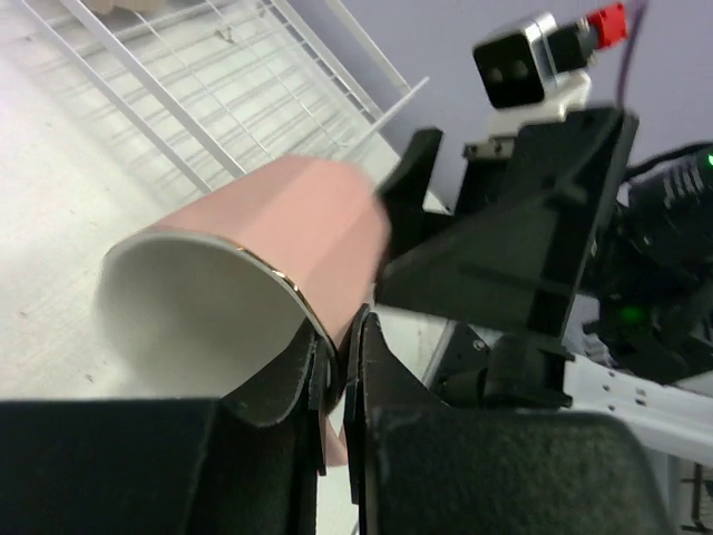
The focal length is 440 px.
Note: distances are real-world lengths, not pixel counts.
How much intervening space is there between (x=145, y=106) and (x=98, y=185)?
10.1cm

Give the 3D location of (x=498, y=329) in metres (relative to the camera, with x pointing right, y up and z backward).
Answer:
(0.055, -0.024, -0.177)

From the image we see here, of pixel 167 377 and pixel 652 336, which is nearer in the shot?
pixel 167 377

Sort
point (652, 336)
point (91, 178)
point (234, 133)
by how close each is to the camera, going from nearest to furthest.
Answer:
1. point (652, 336)
2. point (91, 178)
3. point (234, 133)

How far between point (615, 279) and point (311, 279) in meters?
0.219

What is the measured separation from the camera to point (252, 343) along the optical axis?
16.9 cm

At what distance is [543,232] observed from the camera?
0.179m

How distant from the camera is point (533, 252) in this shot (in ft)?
0.587

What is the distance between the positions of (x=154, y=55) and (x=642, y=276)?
0.483 metres

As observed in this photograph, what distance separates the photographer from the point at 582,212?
175mm

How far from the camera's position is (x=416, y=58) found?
57.3cm

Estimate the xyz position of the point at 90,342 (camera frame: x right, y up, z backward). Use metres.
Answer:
(-0.210, -0.055, -0.332)

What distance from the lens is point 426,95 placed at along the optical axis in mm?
601

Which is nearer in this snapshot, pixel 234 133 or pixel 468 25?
pixel 234 133

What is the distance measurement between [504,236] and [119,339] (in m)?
0.144

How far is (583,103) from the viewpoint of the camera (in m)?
0.228

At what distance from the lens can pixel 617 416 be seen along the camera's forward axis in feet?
1.246

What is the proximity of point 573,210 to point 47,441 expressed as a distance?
0.609 feet

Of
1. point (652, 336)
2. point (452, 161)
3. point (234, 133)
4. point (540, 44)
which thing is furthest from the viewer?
point (452, 161)

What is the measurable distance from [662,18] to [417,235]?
0.397 metres

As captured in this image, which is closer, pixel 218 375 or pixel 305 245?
pixel 305 245

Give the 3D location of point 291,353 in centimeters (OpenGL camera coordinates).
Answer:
(-1.7, -2.0, -10.4)

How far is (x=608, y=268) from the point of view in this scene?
25.4 cm
